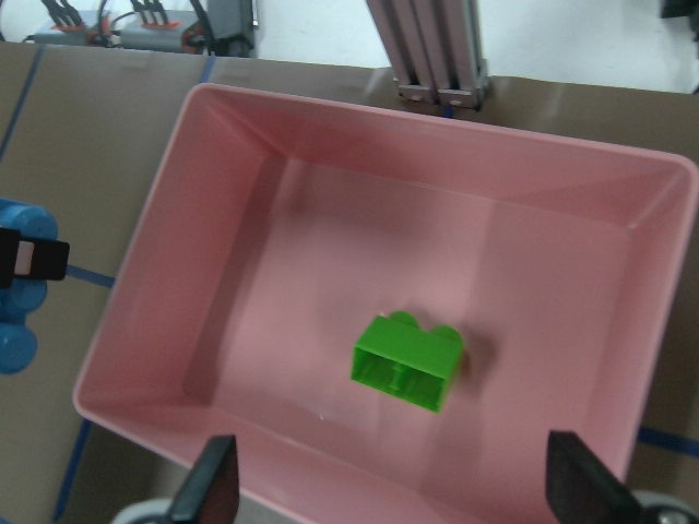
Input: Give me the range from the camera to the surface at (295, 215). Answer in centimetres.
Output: It's 42.6 centimetres away.
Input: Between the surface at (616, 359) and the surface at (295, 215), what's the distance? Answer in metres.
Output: approx 0.259 metres
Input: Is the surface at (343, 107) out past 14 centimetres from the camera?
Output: Yes.
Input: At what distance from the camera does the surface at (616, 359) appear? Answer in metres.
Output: I'd say 0.297 metres.
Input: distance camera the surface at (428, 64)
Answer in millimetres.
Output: The camera is 361 millimetres from the surface at (428, 64).
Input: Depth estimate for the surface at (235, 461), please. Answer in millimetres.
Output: That's 144 millimetres.
